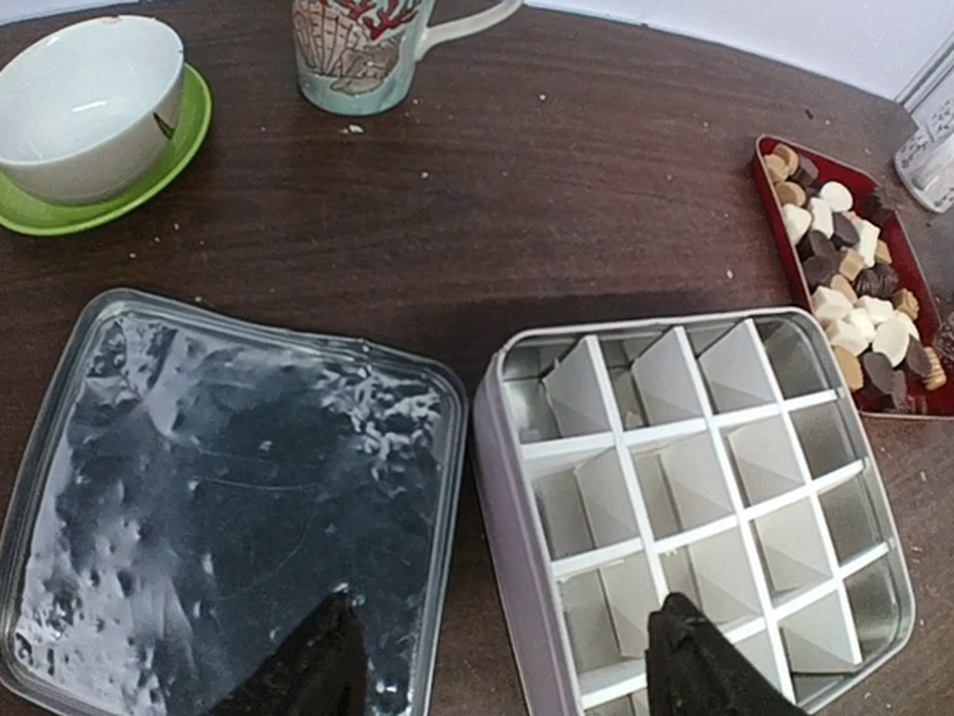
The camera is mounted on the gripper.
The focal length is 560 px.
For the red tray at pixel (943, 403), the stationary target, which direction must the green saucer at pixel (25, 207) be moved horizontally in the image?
right

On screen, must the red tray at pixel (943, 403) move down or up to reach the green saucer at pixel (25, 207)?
up

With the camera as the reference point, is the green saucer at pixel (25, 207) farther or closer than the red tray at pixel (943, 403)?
closer

